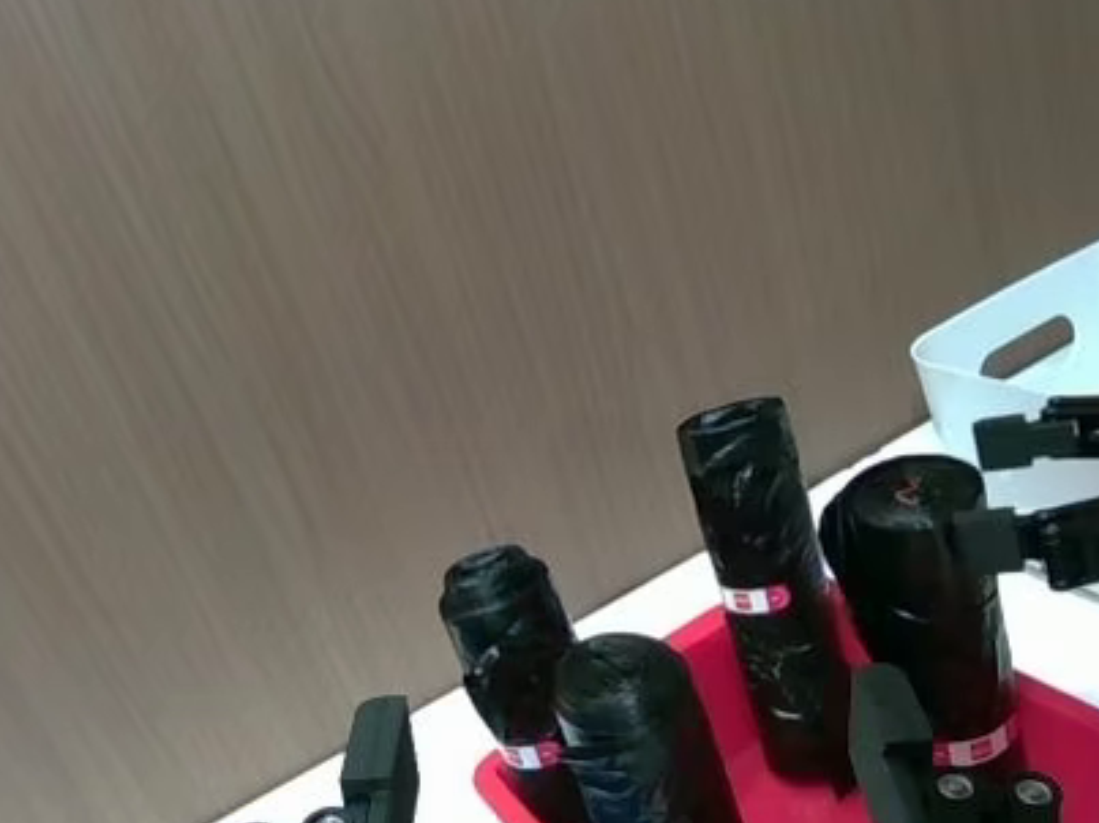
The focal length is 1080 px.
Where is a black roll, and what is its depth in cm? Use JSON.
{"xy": [642, 748], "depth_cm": 29.1}
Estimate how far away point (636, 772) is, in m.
0.292
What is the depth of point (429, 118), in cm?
54.6
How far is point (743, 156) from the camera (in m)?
0.633
